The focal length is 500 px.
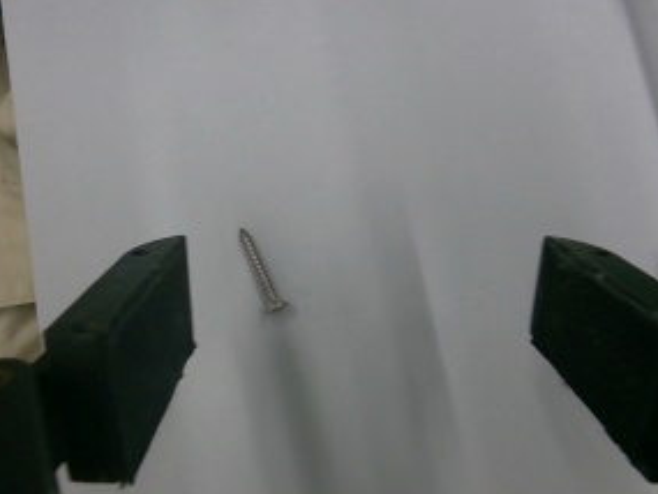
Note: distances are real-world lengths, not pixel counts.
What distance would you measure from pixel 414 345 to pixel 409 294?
0.014m

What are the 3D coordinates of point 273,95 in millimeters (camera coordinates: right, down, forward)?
(-16, -44, 144)

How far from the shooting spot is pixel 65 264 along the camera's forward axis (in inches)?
5.42

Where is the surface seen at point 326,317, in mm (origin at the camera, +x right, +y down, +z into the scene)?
(-1, 19, 138)

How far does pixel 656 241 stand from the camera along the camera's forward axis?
14.2cm

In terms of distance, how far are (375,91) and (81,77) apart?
86mm

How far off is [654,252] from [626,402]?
0.087 meters

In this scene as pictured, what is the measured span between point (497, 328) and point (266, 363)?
0.209 ft

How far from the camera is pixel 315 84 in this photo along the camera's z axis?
0.145 m

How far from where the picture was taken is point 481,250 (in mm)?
141

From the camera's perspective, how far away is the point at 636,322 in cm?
7.0

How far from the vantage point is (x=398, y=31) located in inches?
5.79

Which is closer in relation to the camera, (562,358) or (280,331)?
(562,358)

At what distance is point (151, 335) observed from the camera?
0.252 feet

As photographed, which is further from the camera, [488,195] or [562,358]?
[488,195]

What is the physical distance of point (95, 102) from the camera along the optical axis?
0.468 ft

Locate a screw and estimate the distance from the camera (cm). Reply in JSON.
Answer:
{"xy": [259, 271], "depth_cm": 13.7}

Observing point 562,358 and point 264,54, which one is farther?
point 264,54
